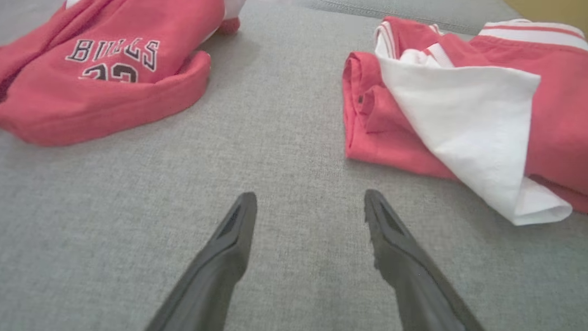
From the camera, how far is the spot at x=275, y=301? Close to 0.128 m.
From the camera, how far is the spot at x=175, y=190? Close to 0.158 m.
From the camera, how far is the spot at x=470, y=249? Close to 0.146 m.
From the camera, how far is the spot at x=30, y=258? Close to 0.133 m.
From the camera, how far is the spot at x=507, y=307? Close to 0.129 m.
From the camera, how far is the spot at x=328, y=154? Close to 0.180 m.
